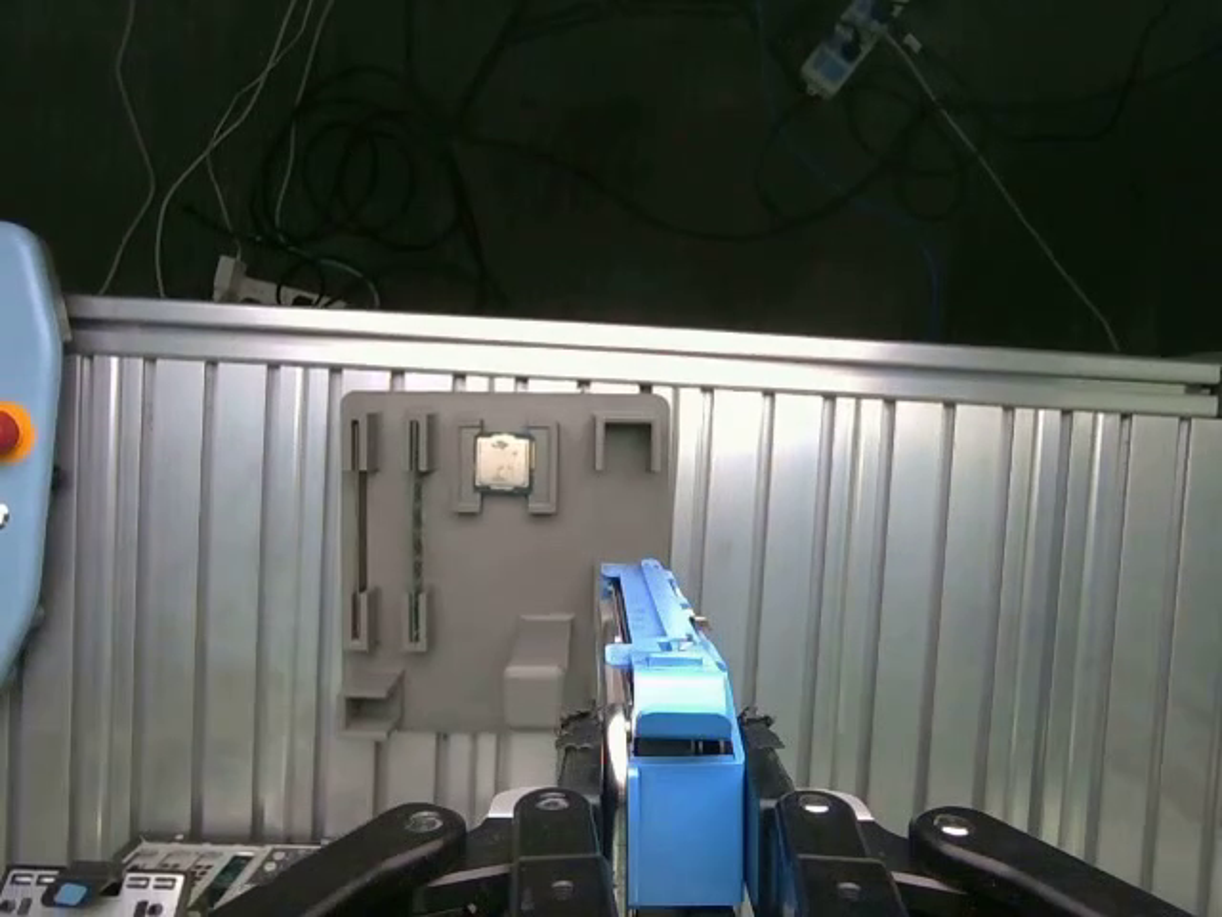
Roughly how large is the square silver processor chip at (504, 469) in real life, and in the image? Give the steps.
True span ~ 3.5 cm
Endpoints: (504, 434), (504, 491)
Span in the image = 491 - 434 = 57 px
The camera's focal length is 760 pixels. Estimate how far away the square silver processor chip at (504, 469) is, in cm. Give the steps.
Distance from the camera = focal length * true span / span in the image = 760 * 3.5 / 57 = 46.7 cm
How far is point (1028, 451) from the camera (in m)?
0.49
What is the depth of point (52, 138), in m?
1.27
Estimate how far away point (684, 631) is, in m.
0.17
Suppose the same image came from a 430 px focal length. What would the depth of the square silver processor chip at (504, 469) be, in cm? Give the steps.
Distance from the camera = focal length * true span / span in the image = 430 * 3.5 / 57 = 26.4 cm
